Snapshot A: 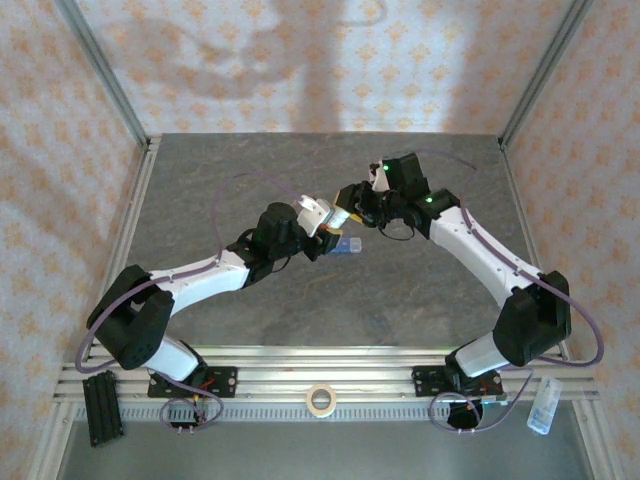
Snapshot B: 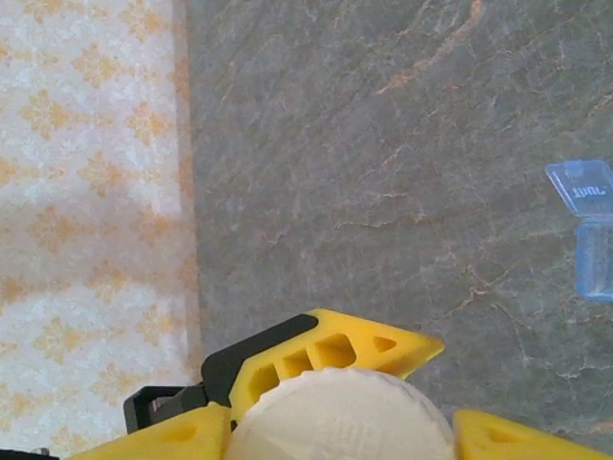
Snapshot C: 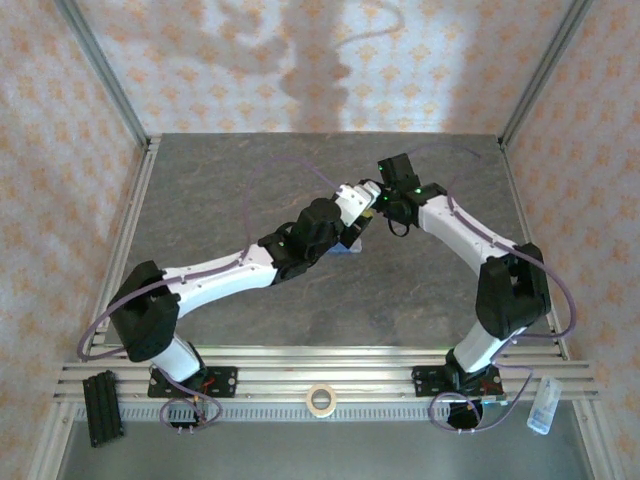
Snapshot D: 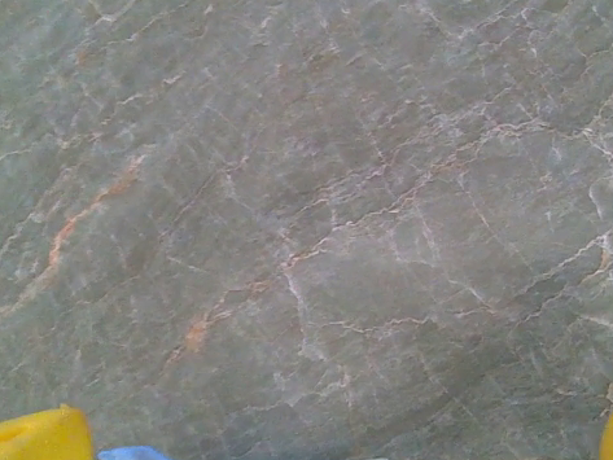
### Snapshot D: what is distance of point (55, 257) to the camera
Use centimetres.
I'd estimate 31.4 centimetres.

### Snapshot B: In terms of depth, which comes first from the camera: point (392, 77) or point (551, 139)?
Point (551, 139) is the nearer one.

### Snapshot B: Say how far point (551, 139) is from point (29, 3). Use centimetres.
Close to 64.6 centimetres.

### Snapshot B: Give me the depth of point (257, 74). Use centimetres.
It's about 53.6 centimetres away.

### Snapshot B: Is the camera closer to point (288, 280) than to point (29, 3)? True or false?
true

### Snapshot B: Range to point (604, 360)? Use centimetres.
About 25.5 centimetres from the camera.

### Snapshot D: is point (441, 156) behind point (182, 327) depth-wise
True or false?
false

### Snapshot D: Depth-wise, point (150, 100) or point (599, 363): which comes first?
I'd say point (599, 363).

